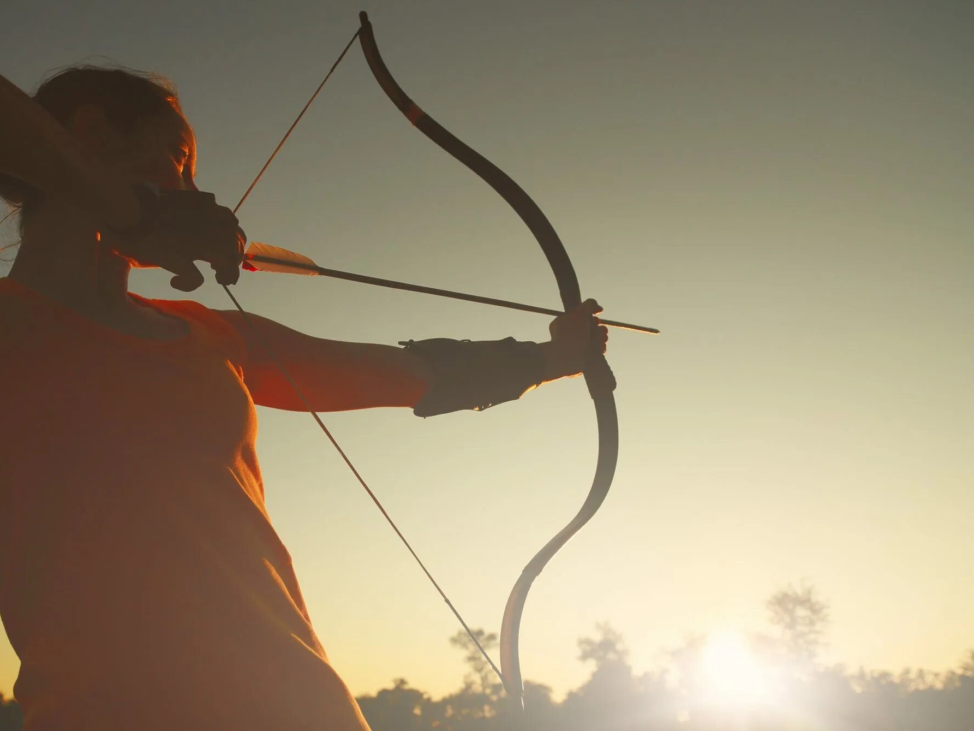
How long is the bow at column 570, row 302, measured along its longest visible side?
4.7 ft
